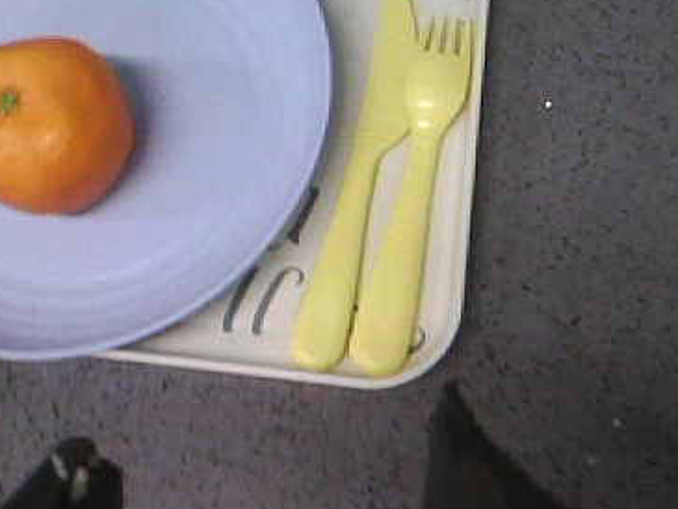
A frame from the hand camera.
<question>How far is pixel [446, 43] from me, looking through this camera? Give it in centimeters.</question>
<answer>About 37.8 centimeters from the camera.</answer>
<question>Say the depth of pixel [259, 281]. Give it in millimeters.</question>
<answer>364 millimeters.</answer>
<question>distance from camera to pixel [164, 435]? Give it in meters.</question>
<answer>Looks like 0.352 meters.</answer>
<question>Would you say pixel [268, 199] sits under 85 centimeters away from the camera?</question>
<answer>Yes.</answer>
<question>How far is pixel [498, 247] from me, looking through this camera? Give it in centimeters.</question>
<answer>Approximately 36.2 centimeters.</answer>
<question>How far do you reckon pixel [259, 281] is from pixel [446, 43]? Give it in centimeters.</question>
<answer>Just about 12.3 centimeters.</answer>
